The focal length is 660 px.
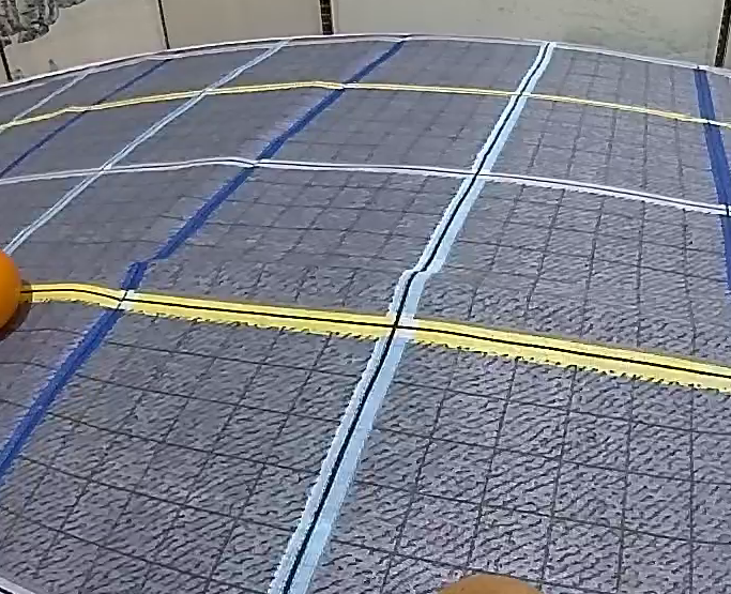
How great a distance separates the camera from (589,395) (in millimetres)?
163

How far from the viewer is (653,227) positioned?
22.8cm

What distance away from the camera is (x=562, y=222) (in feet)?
0.767

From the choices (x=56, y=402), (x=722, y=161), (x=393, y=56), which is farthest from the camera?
(x=393, y=56)

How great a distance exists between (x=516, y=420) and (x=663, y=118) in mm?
237

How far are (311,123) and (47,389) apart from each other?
7.84 inches

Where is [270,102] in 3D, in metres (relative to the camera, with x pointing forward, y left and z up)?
(0.381, 0.059, 0.118)

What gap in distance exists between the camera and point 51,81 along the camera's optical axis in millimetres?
581

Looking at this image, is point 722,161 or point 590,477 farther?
point 722,161

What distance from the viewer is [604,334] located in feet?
0.596

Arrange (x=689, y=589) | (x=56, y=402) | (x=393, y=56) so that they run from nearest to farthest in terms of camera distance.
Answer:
1. (x=689, y=589)
2. (x=56, y=402)
3. (x=393, y=56)

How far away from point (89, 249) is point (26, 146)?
221mm

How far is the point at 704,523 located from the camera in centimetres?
12.6

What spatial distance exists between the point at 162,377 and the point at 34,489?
0.168ft

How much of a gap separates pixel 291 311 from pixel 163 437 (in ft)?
0.190

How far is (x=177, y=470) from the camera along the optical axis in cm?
16.2

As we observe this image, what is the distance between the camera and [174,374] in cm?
19.3

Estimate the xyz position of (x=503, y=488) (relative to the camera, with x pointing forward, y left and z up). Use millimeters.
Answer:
(143, -31, -44)

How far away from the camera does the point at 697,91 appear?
35.6cm

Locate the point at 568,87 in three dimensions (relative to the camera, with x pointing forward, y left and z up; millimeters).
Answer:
(360, -111, 127)

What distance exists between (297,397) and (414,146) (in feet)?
0.532

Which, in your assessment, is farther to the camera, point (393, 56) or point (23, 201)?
point (393, 56)

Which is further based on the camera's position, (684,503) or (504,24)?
(504,24)
